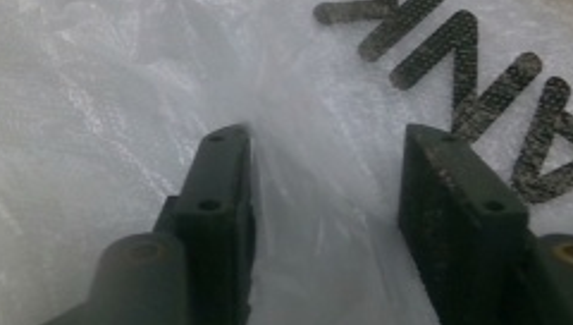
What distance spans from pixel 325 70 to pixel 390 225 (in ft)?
0.10

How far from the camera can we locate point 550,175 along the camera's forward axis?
0.09 meters

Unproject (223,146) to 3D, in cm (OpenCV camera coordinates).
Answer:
(-1.1, -0.3, 8.9)

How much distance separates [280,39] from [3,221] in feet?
0.20

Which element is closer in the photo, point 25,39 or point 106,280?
point 106,280

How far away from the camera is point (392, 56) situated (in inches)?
3.89

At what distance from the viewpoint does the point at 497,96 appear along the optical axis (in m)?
0.10

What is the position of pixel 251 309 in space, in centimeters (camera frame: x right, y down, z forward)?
(-0.6, 2.5, 8.9)

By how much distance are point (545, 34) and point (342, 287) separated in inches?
2.39

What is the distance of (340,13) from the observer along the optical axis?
0.343 ft

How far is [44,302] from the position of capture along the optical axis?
9.1 cm

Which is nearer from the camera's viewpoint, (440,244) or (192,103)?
(440,244)

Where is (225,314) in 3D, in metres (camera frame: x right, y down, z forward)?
(-0.009, 0.022, 0.076)

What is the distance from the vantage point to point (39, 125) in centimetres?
9.9

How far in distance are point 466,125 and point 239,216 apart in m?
0.05

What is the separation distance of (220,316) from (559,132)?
0.07m

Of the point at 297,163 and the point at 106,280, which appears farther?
the point at 297,163

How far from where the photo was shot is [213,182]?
7.9 centimetres

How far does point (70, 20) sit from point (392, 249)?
81 millimetres

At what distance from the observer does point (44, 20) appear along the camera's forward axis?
10.9cm

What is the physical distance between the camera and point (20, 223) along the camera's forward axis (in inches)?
3.69
